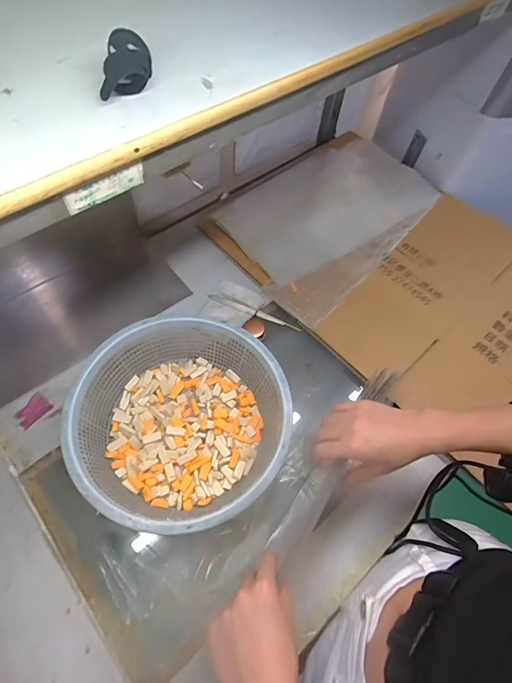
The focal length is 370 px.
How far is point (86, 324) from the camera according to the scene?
2.041 feet

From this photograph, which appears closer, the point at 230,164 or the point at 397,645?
the point at 397,645

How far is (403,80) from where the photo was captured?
0.61 meters

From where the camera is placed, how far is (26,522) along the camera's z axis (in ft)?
1.43

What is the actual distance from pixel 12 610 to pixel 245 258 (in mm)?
552

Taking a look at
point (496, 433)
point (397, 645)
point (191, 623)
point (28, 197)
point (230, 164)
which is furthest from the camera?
point (230, 164)

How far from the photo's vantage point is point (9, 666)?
364 mm

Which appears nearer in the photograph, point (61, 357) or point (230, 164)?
point (61, 357)

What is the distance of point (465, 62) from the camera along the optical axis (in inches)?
21.40

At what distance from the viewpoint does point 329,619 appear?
41.9cm

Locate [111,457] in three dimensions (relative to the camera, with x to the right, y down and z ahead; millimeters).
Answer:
(-182, 145, 457)

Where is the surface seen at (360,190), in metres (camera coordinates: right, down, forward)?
(0.197, -0.286, 0.698)

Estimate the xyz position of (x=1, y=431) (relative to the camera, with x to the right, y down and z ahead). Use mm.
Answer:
(-336, 119, 481)

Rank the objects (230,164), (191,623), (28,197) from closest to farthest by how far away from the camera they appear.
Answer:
(28,197) → (191,623) → (230,164)

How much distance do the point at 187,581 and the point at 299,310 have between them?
399 mm

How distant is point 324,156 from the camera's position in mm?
728

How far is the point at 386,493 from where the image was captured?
19.24 inches

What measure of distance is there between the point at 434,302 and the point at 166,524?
1.706 feet

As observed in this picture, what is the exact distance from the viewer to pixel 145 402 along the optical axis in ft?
1.64

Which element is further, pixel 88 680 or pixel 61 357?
pixel 61 357

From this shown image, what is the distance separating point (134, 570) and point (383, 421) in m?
0.33

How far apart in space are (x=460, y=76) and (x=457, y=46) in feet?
0.24

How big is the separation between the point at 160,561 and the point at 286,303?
398 millimetres
